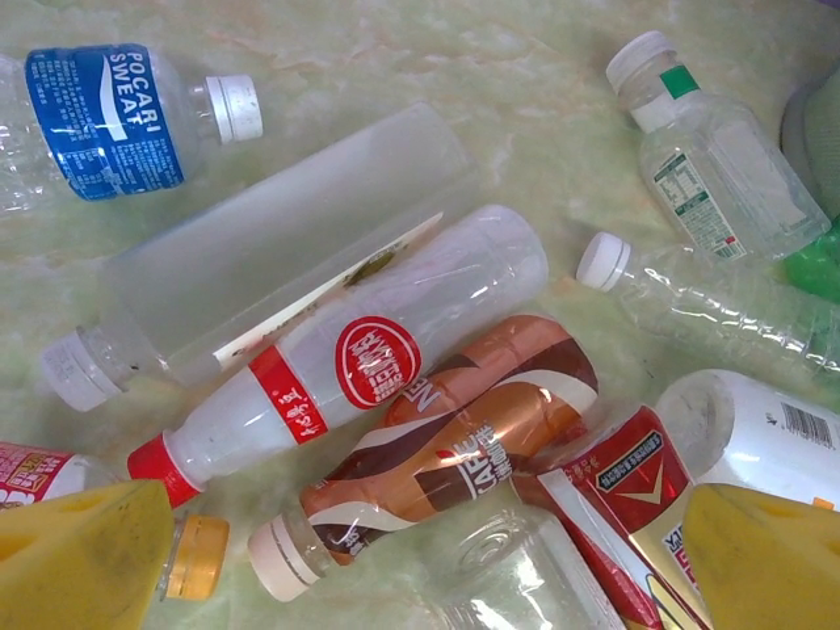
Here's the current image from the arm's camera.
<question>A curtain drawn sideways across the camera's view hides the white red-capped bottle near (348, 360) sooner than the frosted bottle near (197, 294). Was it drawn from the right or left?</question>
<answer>Right.</answer>
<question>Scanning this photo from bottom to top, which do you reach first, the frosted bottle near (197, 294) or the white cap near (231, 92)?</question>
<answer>The frosted bottle.</answer>
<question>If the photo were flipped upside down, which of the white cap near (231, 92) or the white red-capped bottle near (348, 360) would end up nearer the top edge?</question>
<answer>The white red-capped bottle.</answer>
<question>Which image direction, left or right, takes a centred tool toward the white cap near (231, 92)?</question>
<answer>Left.</answer>
